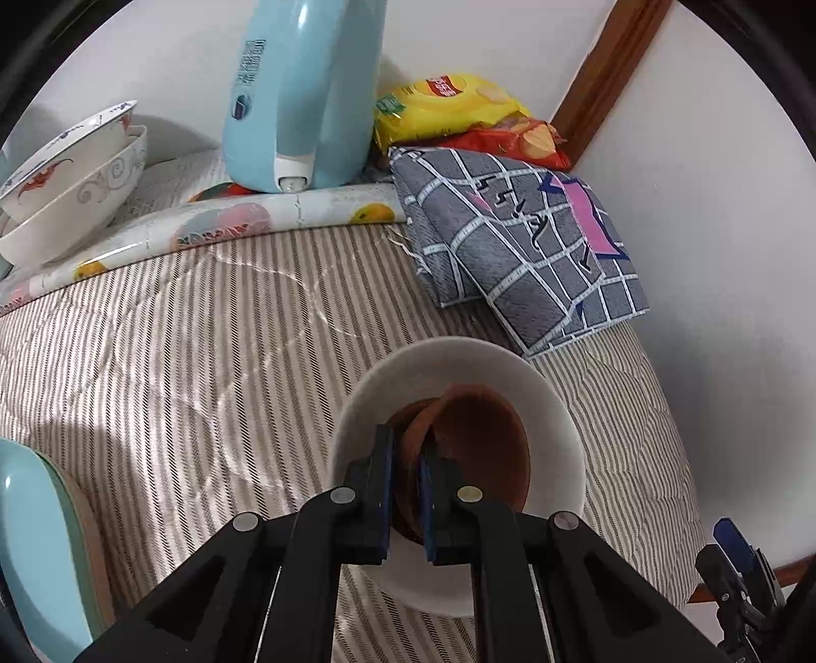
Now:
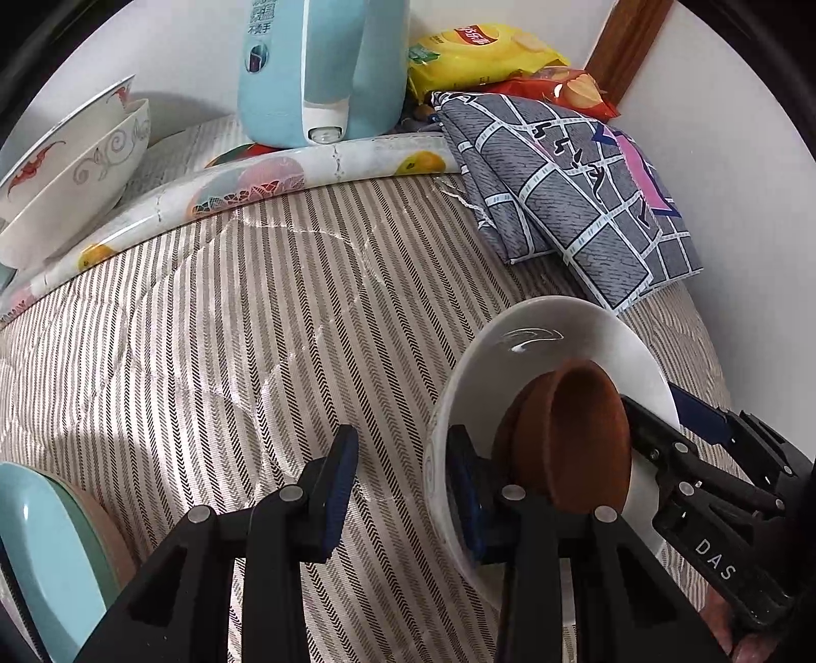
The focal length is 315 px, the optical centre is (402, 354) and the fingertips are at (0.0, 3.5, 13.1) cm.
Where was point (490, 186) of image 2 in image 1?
[428, 237]
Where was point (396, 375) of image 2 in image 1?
[326, 398]
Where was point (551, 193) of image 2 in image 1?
[477, 244]
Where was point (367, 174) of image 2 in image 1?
[324, 222]
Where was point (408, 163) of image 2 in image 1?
[361, 214]
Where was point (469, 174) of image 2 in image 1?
[413, 225]
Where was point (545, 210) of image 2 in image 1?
[471, 260]
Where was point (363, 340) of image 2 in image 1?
[303, 368]
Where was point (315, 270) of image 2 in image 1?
[271, 305]
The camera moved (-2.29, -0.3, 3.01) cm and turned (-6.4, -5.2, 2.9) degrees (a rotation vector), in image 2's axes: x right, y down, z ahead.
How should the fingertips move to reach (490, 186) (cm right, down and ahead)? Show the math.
Same point in image 1: (428, 237)
Lens distortion: too large to triangulate
Depth ≈ 17.1 cm
Right of the camera ≈ 5.5 cm
Down from the camera ≈ -10.5 cm
Offset = (right, down, depth) - fingertips = (5.5, -10.5, 17.1) - (0.0, 3.5, 13.1) = (5.5, -14.0, 4.0) cm
Between the fingers? no
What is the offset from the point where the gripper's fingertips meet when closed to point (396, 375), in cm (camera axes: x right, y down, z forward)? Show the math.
Same point in image 1: (326, 398)
Lens distortion: small
Corrected for the turn = (326, 398) rotated by (6.4, 5.2, -2.9) degrees = (358, 365)
Disparity in x = 358 - 396 = -38 px
Pixels from centre = 358 - 402 = -44 px
Depth = (focal length · move right - pixels from centre · move ahead) / disparity = (315 · (-2.29) - (-44) · 3.01) / (-38) = (-721.35 - (-132.44)) / (-38) = -588.91 / (-38) = 15.5 cm
Right of the camera = (x - centre x) · depth / focal length = (396 - 402) · 15.5 / 315 = -0.3 cm
Down from the camera = (y - centre y) · depth / focal length = (375 - 354) · 15.5 / 315 = 1.0 cm
Offset = (right, down, depth) - fingertips = (-0.3, 1.0, 15.5) - (0.0, 3.5, 13.1) = (-0.3, -2.5, 2.4) cm
Between the fingers? no
